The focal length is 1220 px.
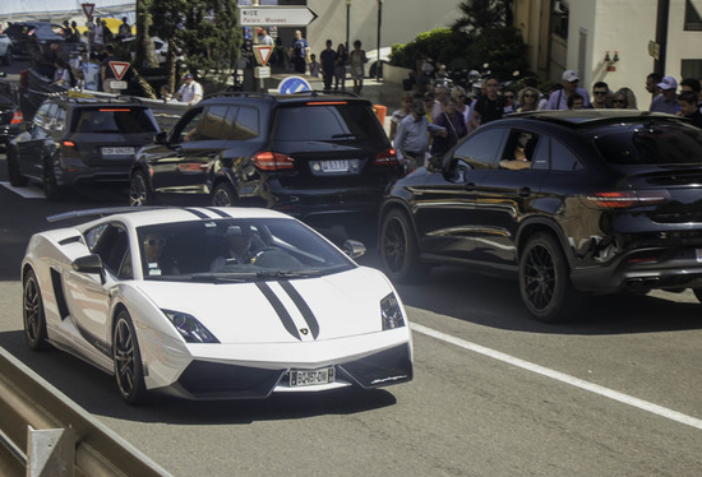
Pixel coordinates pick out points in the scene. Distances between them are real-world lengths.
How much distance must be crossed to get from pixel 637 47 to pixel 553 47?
7363 mm

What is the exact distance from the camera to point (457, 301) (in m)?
12.1

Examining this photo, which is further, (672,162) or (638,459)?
(672,162)

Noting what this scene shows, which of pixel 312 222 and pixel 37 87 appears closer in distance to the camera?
pixel 312 222

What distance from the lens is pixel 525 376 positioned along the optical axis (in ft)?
29.0

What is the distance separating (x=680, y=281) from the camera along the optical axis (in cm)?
1019

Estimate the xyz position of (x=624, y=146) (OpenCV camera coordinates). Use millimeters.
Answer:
(2346, -793, 10546)

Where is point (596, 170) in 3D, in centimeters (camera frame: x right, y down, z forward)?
(207, -58, 1037)

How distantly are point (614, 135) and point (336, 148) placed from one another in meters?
4.76

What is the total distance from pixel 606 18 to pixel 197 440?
70.5 ft

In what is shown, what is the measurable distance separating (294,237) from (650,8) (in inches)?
774

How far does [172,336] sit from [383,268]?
674 centimetres

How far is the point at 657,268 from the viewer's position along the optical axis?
1014cm

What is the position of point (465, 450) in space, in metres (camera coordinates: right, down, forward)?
(0.65, 1.21, 6.98)

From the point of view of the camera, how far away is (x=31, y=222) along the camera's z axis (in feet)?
58.9

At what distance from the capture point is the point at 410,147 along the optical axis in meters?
17.7

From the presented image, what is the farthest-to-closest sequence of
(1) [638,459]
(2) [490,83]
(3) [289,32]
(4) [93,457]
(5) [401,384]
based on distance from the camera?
(3) [289,32], (2) [490,83], (5) [401,384], (1) [638,459], (4) [93,457]

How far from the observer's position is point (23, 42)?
65.6m

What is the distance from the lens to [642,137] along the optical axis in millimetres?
10714

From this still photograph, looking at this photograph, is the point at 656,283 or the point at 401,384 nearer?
the point at 401,384

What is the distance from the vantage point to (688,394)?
8369mm

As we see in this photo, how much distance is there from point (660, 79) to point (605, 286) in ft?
22.7

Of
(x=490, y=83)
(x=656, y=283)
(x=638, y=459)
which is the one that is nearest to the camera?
(x=638, y=459)
